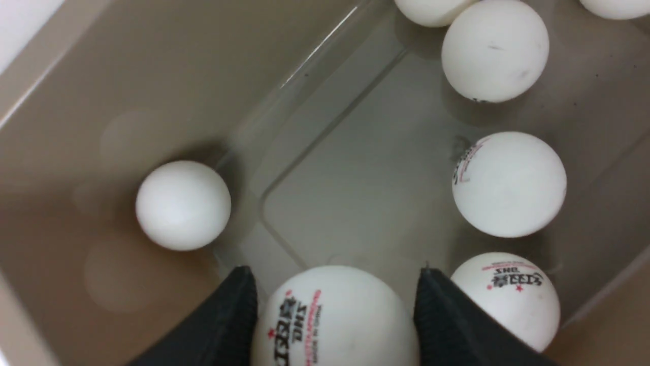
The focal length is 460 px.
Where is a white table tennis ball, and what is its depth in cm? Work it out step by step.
Location: (184, 196)
Endpoints: (136, 205), (230, 205)
Apparent span = 230 - 136 = 94 px
True span ~ 3.8 cm
Distance from the camera = focal length * true span / apparent span = 460 * 3.8 / 94 = 18.6 cm
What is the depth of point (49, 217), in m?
0.18
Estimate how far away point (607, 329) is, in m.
0.17
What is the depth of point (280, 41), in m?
0.21
